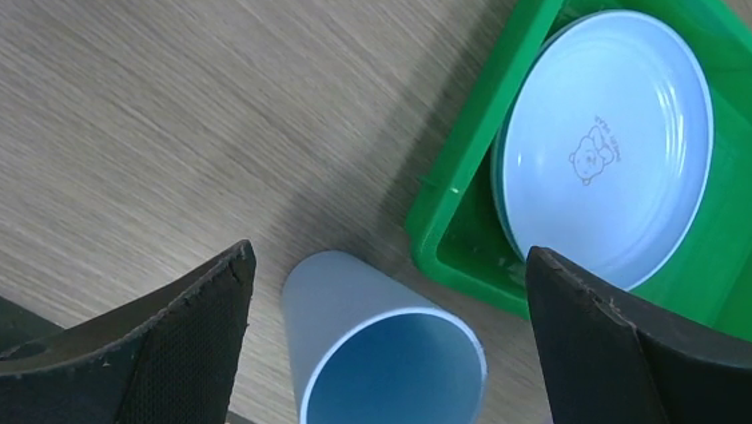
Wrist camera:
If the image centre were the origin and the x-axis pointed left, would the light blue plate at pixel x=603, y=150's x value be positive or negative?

negative

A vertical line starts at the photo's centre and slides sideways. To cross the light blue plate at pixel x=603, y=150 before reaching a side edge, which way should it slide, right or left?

right

